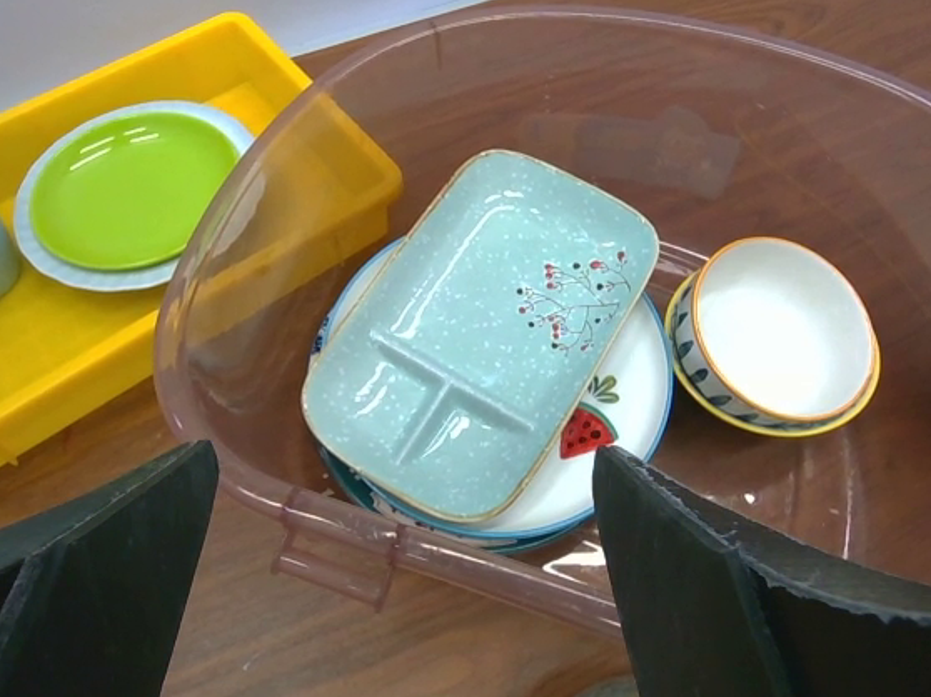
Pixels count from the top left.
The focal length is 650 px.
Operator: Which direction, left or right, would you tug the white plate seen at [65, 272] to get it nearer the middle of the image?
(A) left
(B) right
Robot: (B)
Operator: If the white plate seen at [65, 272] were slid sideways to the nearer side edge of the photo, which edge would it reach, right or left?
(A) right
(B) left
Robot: (B)
